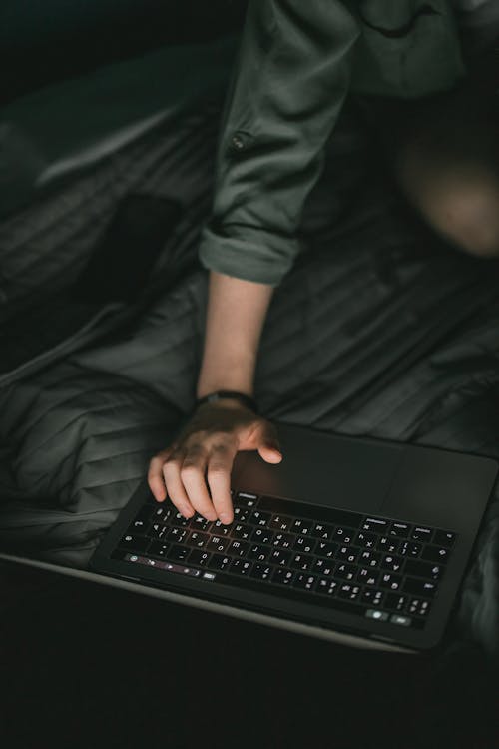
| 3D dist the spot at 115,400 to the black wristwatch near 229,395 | 4.3 in. |
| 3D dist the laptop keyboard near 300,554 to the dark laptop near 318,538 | 0.8 in. |
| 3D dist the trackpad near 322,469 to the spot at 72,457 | 9.0 in. |
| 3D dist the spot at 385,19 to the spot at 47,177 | 16.5 in. |
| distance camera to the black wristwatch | 42.2 in. |
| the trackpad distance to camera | 39.8 in. |
